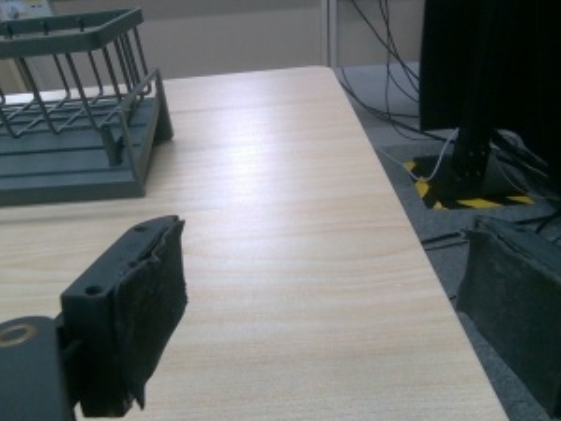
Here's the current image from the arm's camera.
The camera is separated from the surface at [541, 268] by 7.2 centimetres.
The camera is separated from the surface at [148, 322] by 7.5 centimetres.
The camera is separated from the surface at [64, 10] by 147.7 centimetres.
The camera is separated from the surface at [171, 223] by 9.1 centimetres.
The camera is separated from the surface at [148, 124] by 30.4 centimetres.
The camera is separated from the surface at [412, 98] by 169.8 centimetres.
